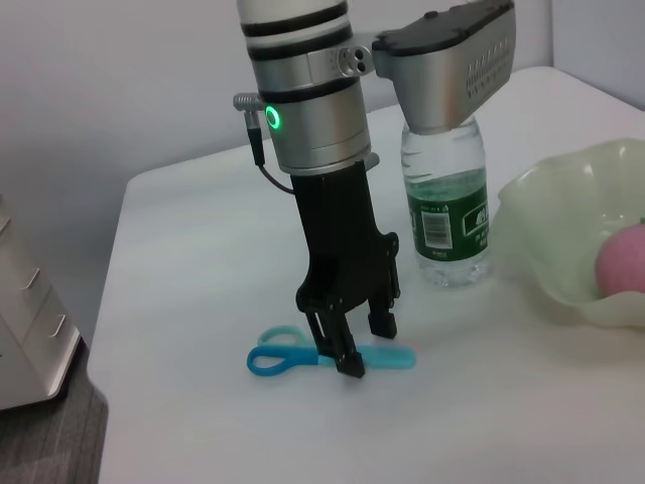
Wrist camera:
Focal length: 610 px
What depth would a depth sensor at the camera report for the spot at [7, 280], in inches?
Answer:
59
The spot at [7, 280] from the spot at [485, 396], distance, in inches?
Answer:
56
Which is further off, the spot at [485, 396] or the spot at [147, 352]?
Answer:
spot at [147, 352]
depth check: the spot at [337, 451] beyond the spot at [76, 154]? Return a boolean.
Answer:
false
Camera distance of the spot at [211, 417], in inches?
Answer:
16
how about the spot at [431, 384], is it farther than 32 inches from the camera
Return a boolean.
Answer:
false
